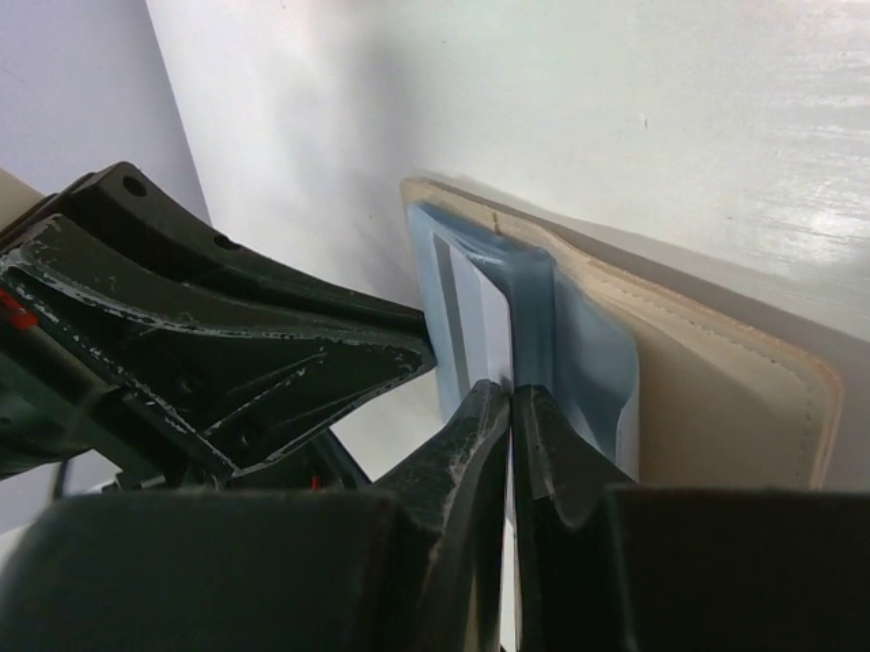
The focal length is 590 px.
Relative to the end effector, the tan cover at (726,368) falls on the right.
